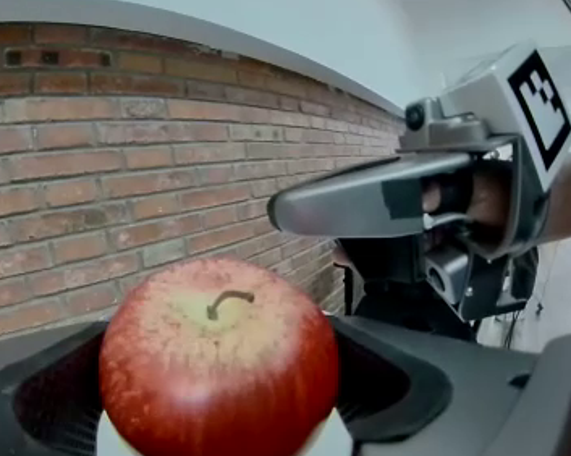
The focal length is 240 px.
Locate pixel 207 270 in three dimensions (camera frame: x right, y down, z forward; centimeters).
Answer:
(-3.1, 1.8, 9.4)

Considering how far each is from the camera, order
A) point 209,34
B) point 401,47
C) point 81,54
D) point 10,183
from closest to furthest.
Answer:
point 10,183 < point 81,54 < point 209,34 < point 401,47

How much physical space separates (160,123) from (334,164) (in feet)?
2.667

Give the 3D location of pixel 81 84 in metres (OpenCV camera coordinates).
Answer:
(-0.392, -0.291, 0.328)

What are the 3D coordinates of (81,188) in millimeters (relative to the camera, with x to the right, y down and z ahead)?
(-390, -74, 362)

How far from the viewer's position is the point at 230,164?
652mm

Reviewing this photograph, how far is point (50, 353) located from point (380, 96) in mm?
1531

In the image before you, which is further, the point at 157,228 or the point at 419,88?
the point at 419,88

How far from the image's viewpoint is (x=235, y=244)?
693 mm

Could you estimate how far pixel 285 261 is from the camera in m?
0.886

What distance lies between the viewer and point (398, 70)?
1608 millimetres

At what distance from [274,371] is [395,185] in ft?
0.305

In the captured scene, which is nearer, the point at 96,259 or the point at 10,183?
the point at 10,183

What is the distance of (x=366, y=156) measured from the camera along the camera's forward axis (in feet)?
4.677

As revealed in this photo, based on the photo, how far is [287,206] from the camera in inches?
5.16

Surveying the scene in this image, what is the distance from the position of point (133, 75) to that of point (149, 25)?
0.386ft

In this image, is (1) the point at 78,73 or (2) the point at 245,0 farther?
(2) the point at 245,0

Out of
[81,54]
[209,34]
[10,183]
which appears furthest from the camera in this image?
[209,34]

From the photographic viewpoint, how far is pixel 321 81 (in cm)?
100.2

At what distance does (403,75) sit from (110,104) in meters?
2.083

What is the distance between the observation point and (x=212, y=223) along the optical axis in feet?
2.045

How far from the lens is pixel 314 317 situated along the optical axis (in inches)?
3.48

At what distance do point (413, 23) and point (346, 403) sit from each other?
3772mm
